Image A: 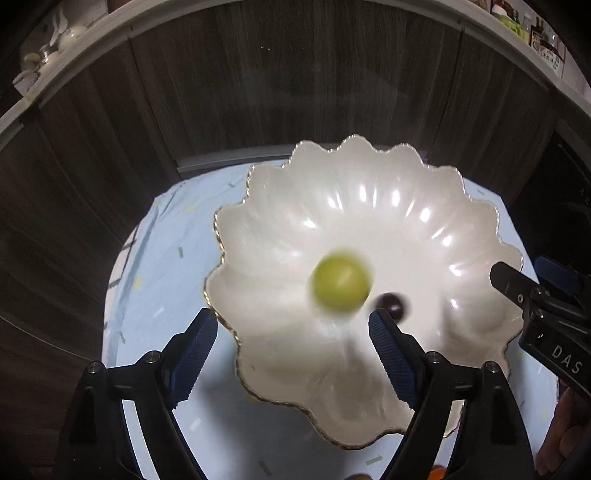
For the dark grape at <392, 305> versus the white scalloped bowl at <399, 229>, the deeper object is the white scalloped bowl.
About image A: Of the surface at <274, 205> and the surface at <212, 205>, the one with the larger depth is the surface at <212, 205>.
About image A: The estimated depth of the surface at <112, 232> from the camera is 61.2 centimeters.
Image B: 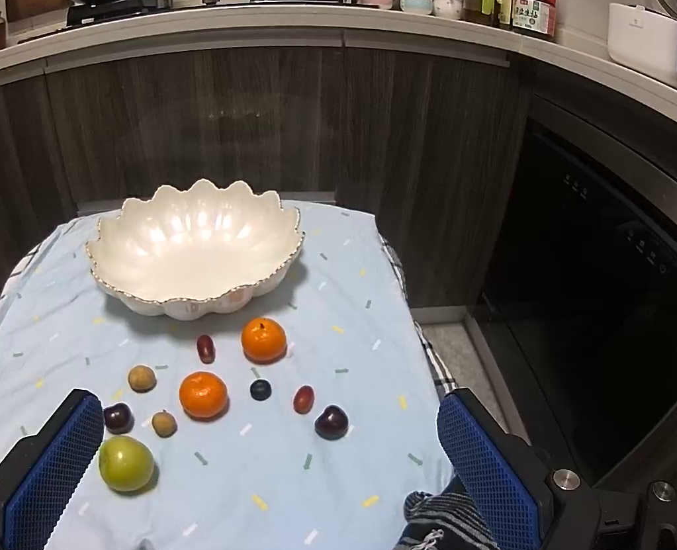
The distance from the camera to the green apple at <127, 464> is 26.5 centimeters.
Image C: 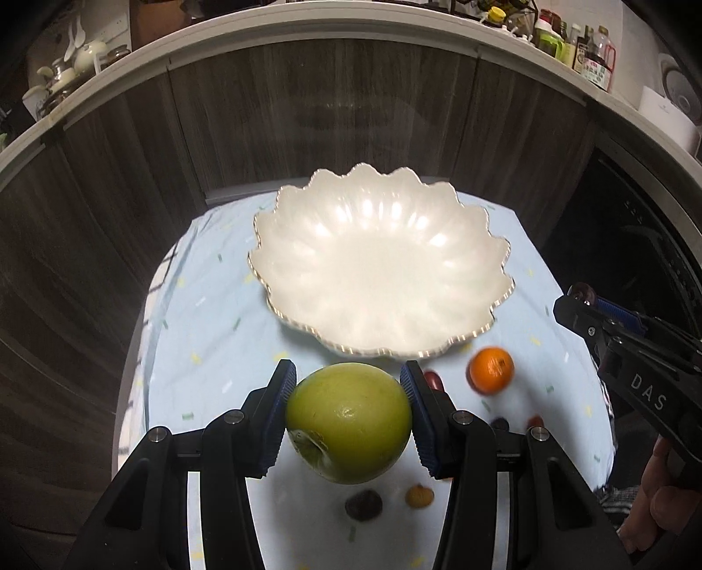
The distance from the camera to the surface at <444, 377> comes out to 24.7 centimeters.
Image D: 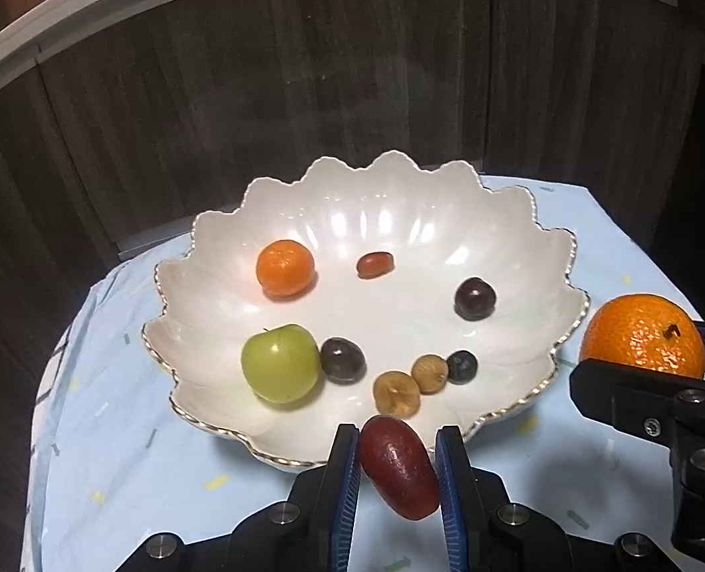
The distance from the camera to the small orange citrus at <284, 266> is 30.3 centimeters.
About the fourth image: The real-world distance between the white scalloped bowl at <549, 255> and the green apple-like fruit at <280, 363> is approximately 18.8 centimeters.
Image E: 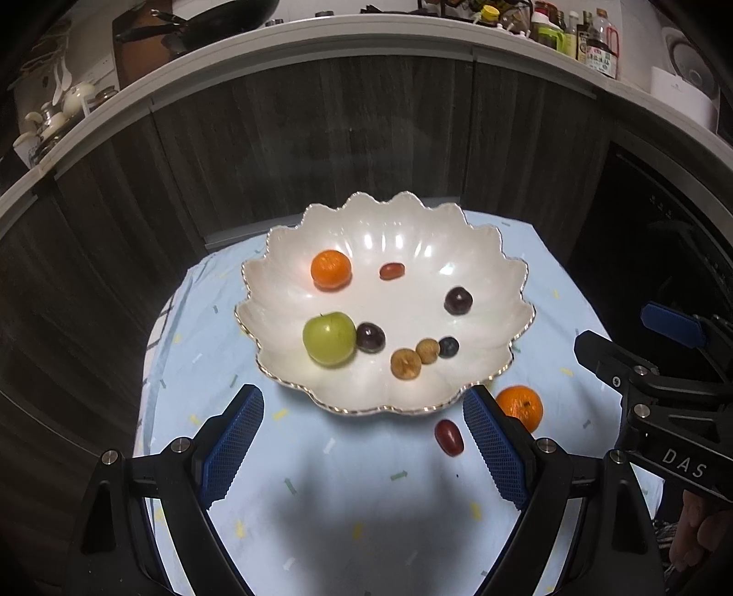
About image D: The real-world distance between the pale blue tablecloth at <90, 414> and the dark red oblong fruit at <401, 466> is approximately 27.4 centimeters.
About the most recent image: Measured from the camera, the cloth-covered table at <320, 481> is 19.7 centimeters away.
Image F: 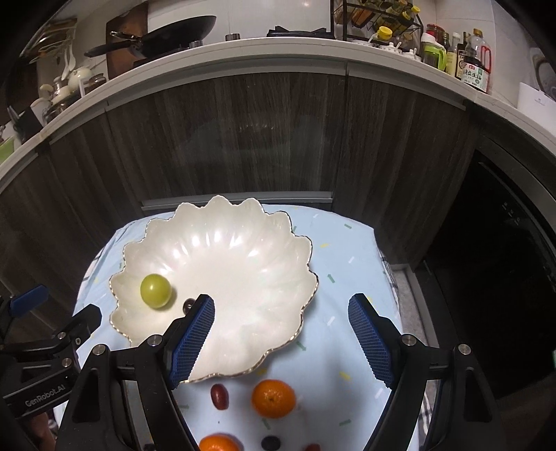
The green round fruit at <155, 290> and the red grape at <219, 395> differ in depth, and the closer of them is the red grape.
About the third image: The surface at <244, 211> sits 38.9 centimeters from the camera.
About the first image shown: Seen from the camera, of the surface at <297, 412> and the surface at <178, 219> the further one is the surface at <178, 219>.
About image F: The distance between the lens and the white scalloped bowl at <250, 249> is 33.6 centimeters.
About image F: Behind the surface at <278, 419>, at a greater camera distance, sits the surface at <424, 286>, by 49.3 centimeters.
